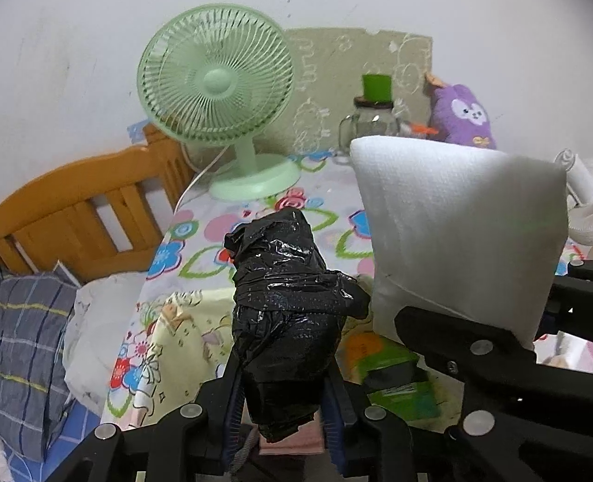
(1) What is the depth separation between the surface at column 185, row 384 and the wooden headboard at column 74, row 218, the farther of the two?
Solution: 440 millimeters
(2) What is the depth separation between the surface at column 400, row 182 and the green packet at column 391, row 367, the farther of the two?
Solution: 88 millimeters
(3) What is the depth separation between the yellow fabric box at column 181, row 325 and the surface at column 114, row 256, the farther of the two?
Solution: 526 millimeters
(4) What is the depth separation between the surface at column 408, row 162 and the surface at column 457, row 118, the farther of the two?
Solution: 408 millimeters
